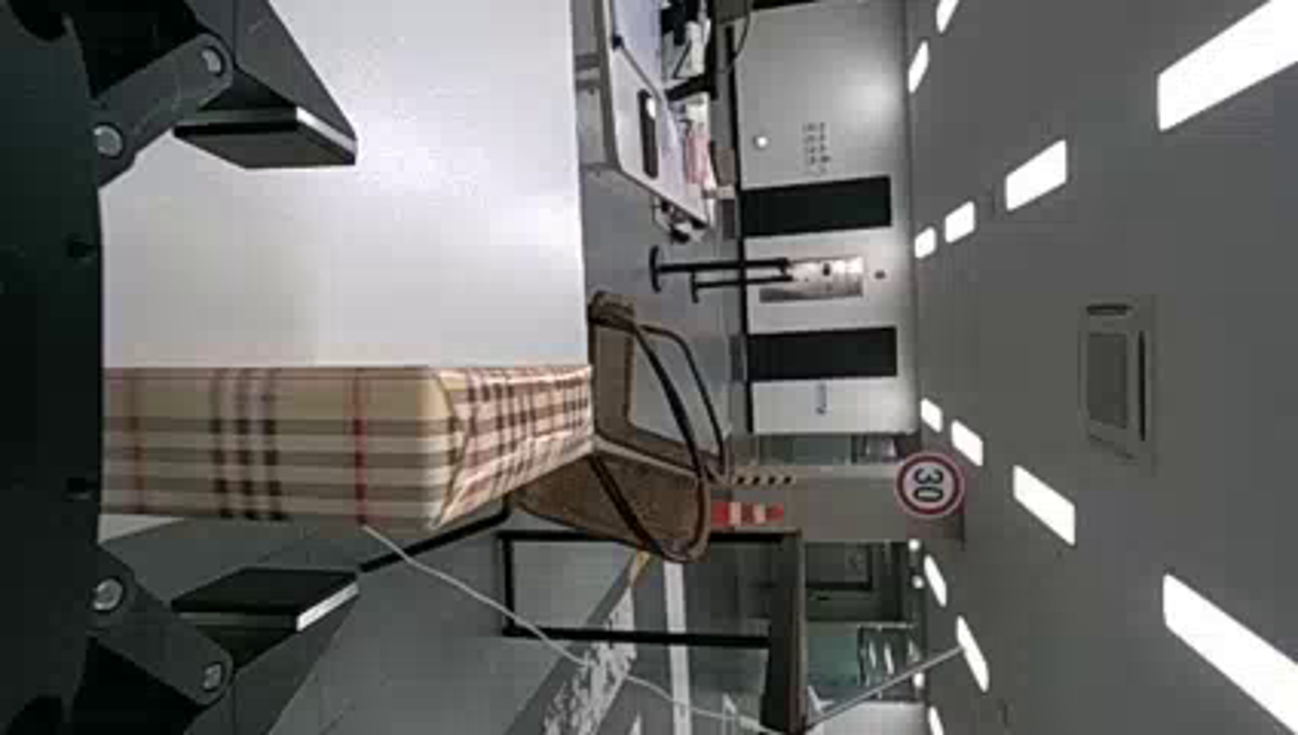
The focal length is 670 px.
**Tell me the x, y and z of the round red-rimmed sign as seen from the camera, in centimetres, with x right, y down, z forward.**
(184.7, 77.8, 449.3)

